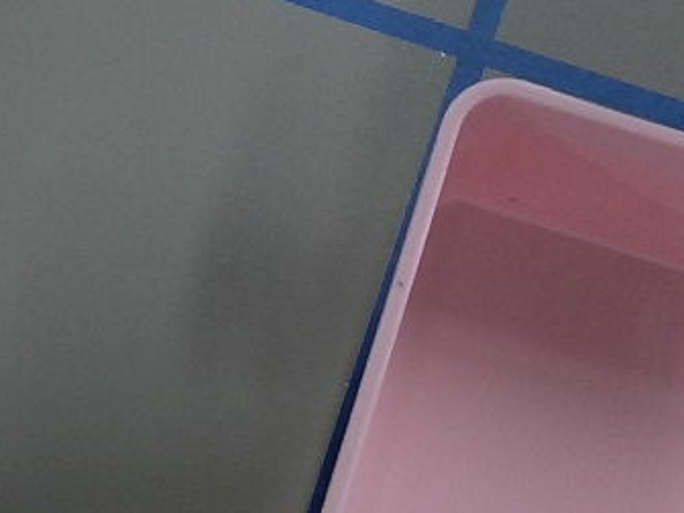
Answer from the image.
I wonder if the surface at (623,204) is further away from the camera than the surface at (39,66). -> no
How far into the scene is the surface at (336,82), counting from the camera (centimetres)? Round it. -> 32
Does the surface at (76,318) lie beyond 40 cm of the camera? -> no
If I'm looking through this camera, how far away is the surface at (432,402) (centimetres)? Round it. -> 31
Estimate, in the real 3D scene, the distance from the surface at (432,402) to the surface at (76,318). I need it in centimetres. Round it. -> 12
